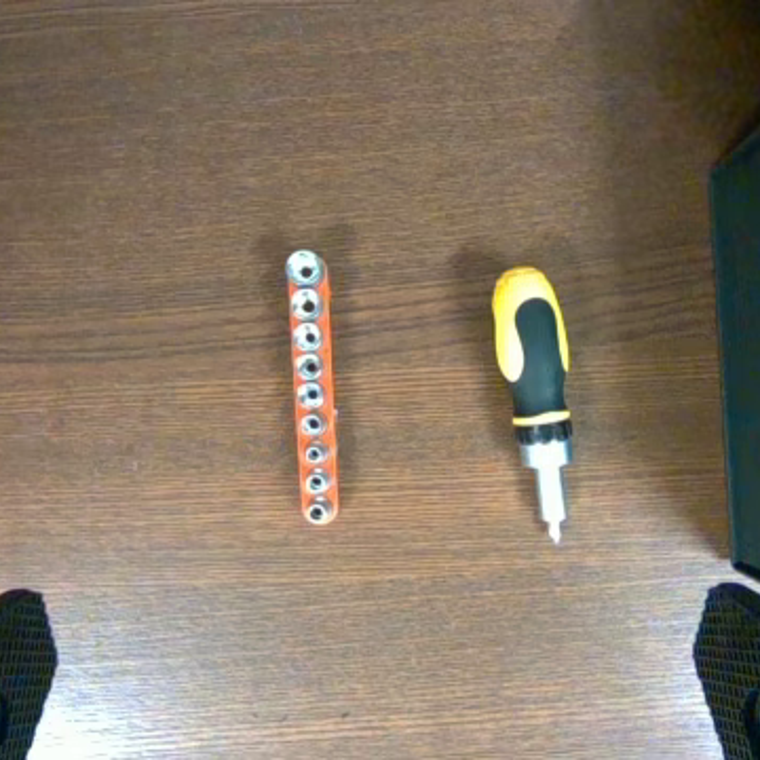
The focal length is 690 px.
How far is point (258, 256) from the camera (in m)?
0.321
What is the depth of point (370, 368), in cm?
31.6
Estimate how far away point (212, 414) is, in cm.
31.9
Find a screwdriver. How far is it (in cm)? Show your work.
Position in the image: (530, 324)
Endpoints: (524, 266), (549, 535)
Span in pixels = sqrt((549 - 524)**2 + (535 - 266)**2) = 270 px
Physical span ~ 12.1 cm
Depth = focal length * physical span / span in pixels = 690 * 12.1 / 270 = 30.9 cm
